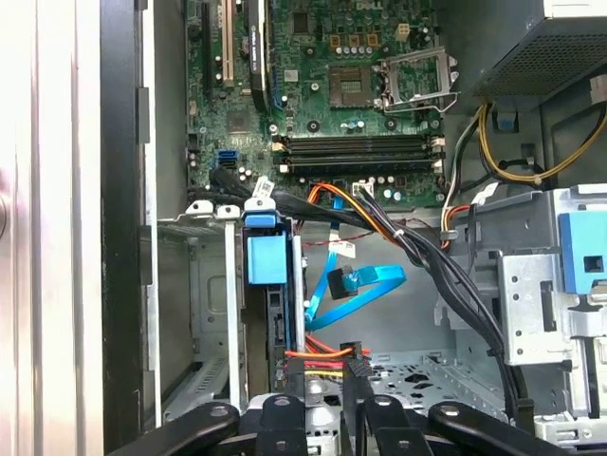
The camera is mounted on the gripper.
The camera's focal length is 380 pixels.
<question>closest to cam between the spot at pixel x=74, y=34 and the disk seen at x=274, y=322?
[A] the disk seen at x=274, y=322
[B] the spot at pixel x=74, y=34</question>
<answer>A</answer>
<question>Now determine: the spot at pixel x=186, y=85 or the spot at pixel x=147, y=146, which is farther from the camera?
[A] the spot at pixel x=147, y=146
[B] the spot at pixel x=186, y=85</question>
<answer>B</answer>
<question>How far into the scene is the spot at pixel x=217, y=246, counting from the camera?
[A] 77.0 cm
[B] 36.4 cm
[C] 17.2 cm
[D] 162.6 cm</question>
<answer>B</answer>
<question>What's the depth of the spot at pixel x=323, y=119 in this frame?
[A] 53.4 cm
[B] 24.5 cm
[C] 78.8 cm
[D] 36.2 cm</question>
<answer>D</answer>
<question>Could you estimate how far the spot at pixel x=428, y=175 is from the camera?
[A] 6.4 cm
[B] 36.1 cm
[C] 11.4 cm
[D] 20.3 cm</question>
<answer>B</answer>
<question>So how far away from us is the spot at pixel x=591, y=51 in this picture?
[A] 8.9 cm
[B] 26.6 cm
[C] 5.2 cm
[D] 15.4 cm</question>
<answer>B</answer>
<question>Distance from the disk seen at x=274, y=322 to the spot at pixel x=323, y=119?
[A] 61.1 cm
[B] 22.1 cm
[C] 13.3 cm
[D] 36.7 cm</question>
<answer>B</answer>
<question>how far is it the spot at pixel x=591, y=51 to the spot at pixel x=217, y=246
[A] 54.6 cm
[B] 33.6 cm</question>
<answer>B</answer>
